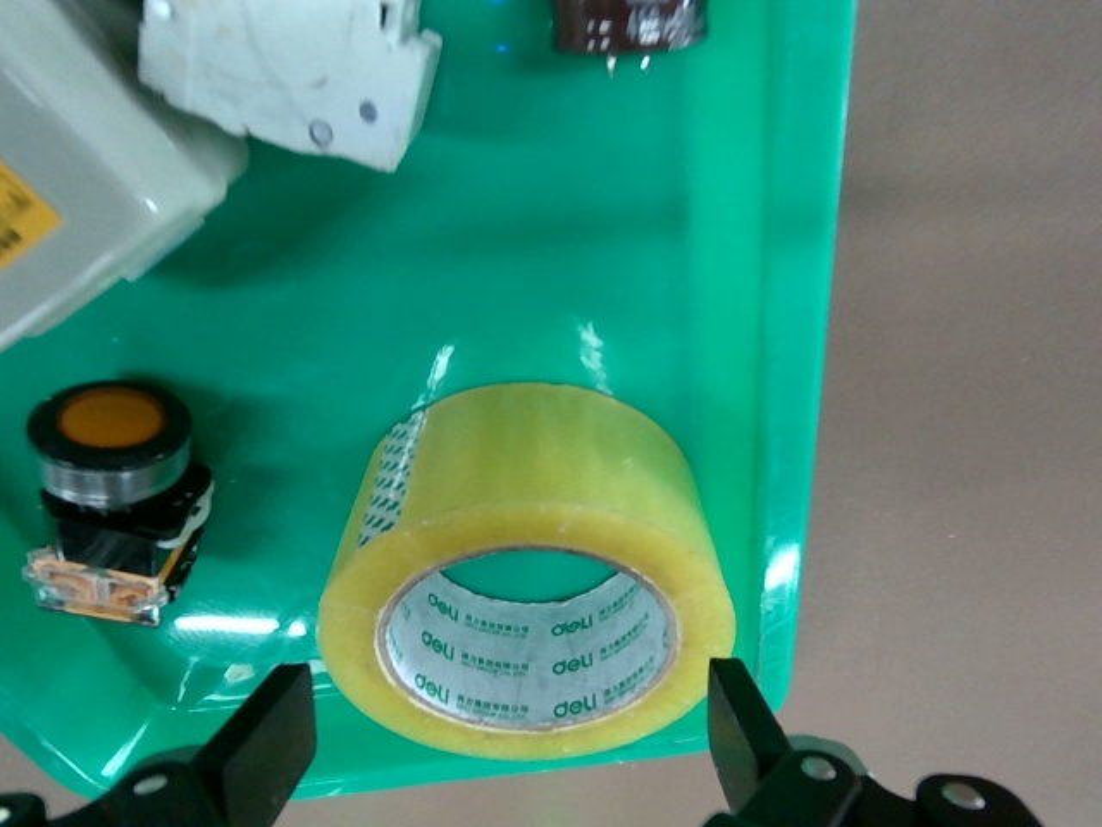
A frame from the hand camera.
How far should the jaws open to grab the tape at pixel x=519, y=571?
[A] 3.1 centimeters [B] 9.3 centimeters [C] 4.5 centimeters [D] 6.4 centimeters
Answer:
B
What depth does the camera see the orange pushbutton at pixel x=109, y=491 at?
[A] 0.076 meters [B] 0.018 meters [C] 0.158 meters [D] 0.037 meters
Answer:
C
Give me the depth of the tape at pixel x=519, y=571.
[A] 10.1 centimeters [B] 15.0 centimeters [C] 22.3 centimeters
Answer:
C
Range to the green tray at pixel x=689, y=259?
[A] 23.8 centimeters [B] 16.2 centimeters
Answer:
B
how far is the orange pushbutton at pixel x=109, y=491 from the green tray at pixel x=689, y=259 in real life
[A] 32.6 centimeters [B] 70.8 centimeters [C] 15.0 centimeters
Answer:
C
